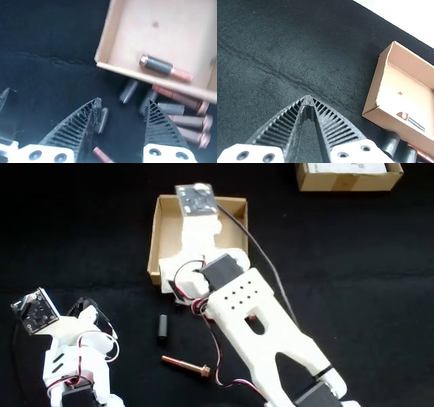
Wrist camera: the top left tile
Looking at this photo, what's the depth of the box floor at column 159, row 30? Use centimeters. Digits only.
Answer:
24.3
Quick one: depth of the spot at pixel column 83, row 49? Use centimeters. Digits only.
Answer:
28.0
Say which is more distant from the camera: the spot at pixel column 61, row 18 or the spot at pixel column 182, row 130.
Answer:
spot at pixel column 61, row 18
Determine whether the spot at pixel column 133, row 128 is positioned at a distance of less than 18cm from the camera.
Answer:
No
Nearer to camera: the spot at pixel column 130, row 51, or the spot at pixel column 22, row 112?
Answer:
spot at pixel column 130, row 51
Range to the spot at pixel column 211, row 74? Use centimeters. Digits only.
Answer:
21.7
